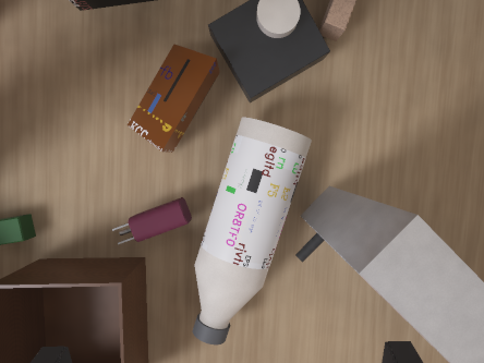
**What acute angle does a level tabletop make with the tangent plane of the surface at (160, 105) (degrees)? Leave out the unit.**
45

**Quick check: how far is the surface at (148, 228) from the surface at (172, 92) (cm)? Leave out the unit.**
12

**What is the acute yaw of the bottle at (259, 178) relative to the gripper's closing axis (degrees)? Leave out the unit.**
71

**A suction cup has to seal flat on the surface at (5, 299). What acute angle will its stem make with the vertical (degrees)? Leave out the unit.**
90

